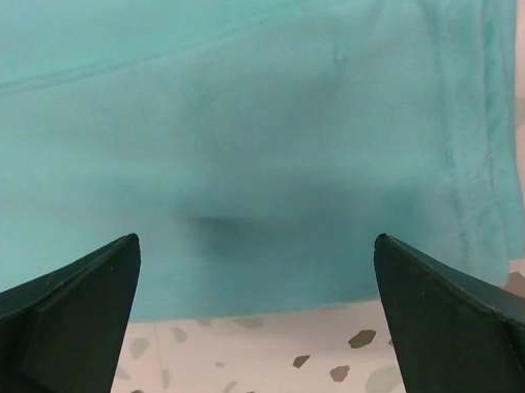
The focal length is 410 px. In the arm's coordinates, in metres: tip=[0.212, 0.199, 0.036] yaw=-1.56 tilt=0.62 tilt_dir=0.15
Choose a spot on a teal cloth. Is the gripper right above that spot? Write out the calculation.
Teal cloth: pixel (305, 102)
Spot straight below the gripper: (264, 220)
Error right in the picture ≈ 0.018 m
Error up in the picture ≈ 0.051 m
Picture right, in the arm's axes = (cos(yaw), sin(yaw)) = (cos(-1.56), sin(-1.56)) = (0.011, -1.000)
Picture up, in the arm's axes = (-sin(yaw), cos(yaw)) = (1.000, 0.011)
Move = error right × picture right + error up × picture up = 0.018 × (0.011, -1.000) + 0.051 × (1.000, 0.011) = (0.051, -0.017) m
Target = tip + move = (0.212, 0.199) + (0.051, -0.017) = (0.263, 0.182) m
Length of the move = √(0.051² + (-0.017)²) = 0.054 m
Lined up (within 0.02 m)? 0.054 ≥ 0.02, so no
